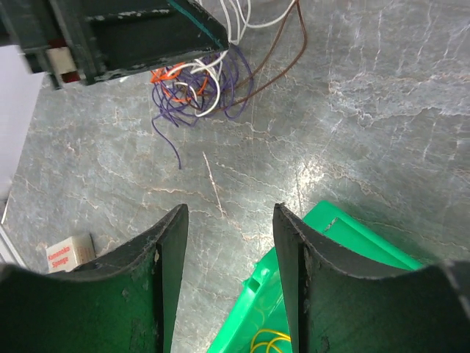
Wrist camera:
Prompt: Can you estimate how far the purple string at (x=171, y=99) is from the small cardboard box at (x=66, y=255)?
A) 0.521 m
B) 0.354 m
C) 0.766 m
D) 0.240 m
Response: D

